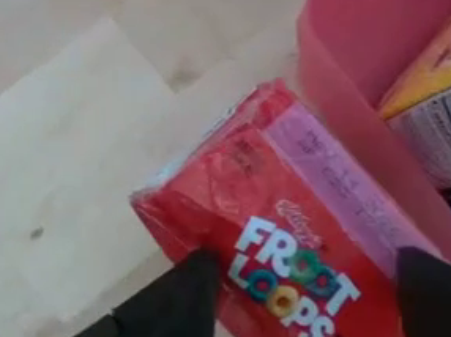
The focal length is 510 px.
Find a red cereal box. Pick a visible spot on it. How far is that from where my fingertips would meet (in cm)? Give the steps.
Where the fingertips would meet: at (302, 266), depth: about 11.0 cm
Red cereal box: at (270, 197), depth: about 9.9 cm
Ahead = object depth - fingertip depth = 9.9 - 11.0 = -1.1 cm
Right of the fingertips: about -0.7 cm
Down from the fingertips: about -1.5 cm
Total distance = sqrt(ahead^2 + right^2 + down^2) = sqrt((-1.1)^2 + (-0.7)^2 + (-1.5)^2) = 2.0 cm
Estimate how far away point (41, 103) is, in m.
0.211
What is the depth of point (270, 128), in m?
0.101
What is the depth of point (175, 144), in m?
0.217
